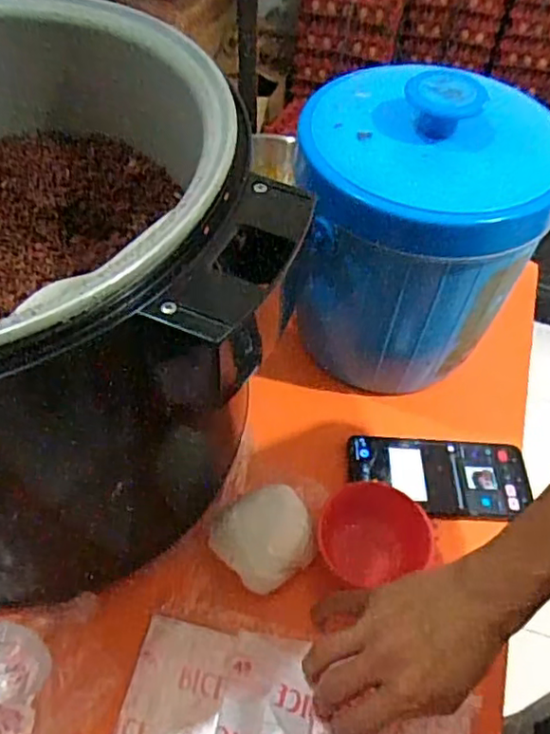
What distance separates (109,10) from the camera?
18.00 inches

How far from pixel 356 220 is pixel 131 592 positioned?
0.34m

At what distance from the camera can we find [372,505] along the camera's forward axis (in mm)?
525

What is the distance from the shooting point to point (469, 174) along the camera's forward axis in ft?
1.57

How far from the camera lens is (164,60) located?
1.408 ft

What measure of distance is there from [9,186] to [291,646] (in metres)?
0.46

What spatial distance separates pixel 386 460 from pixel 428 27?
1.96m

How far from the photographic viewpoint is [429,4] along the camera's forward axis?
2071mm

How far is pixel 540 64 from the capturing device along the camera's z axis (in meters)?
2.13

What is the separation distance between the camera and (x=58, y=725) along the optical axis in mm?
443

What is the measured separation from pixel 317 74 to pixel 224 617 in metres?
2.09

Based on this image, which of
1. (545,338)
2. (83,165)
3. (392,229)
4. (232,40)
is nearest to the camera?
(392,229)

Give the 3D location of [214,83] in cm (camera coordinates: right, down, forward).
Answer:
(-3.9, -18.1, 38.9)

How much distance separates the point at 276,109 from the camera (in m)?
2.06

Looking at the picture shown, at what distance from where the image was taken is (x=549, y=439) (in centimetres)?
169.5

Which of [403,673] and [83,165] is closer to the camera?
[403,673]

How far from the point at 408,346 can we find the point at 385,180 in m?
0.17

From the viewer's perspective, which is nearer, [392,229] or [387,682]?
[387,682]

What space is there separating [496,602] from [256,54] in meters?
2.08

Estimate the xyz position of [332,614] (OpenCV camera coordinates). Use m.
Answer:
(0.041, 0.180, 0.465)

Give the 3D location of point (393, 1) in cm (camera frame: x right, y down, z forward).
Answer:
(35.9, -111.5, 188.2)

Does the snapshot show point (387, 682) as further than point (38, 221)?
No

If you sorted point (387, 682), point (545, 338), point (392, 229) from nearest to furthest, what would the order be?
point (387, 682) < point (392, 229) < point (545, 338)
